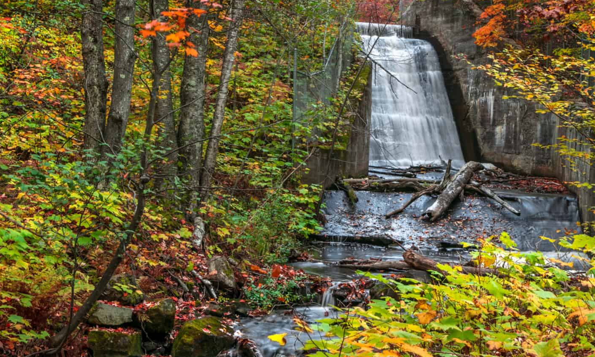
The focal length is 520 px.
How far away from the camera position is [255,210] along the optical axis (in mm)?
8768

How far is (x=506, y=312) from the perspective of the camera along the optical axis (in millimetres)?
2998

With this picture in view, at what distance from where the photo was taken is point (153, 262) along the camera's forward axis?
6.35m

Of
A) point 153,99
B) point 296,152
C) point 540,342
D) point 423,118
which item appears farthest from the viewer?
point 423,118

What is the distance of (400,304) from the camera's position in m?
3.42

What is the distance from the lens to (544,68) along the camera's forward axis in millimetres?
12562

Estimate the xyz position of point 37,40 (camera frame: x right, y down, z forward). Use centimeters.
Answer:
(-443, -235, 938)

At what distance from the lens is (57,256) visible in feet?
16.0

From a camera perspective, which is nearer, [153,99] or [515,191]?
[153,99]

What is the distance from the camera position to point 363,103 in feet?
50.2

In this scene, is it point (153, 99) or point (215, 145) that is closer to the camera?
point (153, 99)

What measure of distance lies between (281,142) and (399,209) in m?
3.97

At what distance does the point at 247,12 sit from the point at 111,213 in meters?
8.16

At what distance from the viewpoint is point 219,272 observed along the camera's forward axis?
7.64 m

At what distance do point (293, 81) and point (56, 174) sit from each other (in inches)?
269

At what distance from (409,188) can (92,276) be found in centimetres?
992

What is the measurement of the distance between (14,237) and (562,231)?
1143cm

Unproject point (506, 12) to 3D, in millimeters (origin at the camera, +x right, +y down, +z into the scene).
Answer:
(7011, -5563, 17285)

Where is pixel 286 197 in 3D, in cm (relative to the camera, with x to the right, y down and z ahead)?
(-18, 33, 901)

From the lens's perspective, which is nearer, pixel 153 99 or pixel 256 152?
pixel 153 99

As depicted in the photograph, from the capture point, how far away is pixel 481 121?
17.1 m

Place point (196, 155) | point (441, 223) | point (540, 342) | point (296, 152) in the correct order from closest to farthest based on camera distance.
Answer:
point (540, 342)
point (196, 155)
point (296, 152)
point (441, 223)

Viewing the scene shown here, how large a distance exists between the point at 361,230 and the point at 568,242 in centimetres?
855
